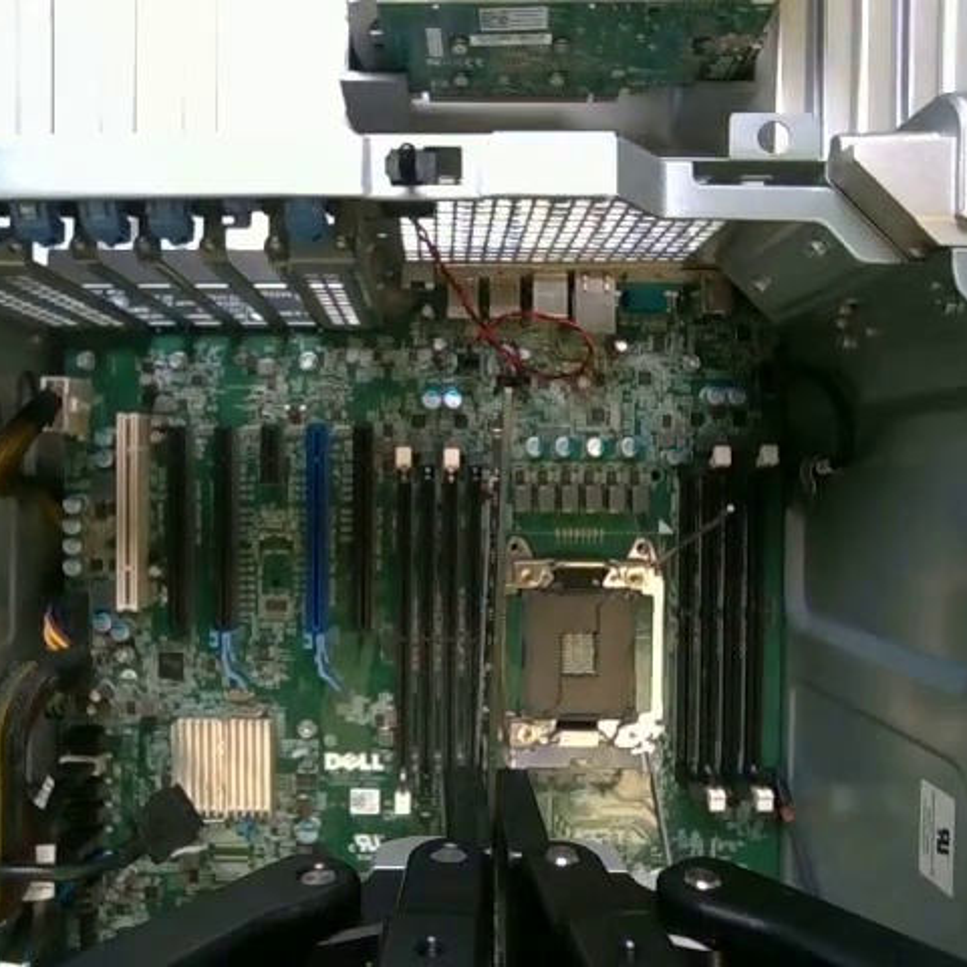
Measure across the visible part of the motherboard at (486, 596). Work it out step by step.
Physical span: about 30.9 cm
Edges: (91, 636), (780, 568)
Span in pixels = sqrt((780 - 91)^2 + (636 - 568)^2) = 692 px
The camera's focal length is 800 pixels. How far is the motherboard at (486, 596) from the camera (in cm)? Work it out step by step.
Distance = focal length * physical span / span in pixels = 800 * 30.9 / 692 = 35.7 cm
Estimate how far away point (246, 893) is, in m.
0.088
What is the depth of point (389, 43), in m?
0.318
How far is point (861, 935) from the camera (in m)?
0.082
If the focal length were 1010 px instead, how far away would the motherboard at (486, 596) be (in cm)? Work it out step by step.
Distance = focal length * physical span / span in pixels = 1010 * 30.9 / 692 = 45.1 cm
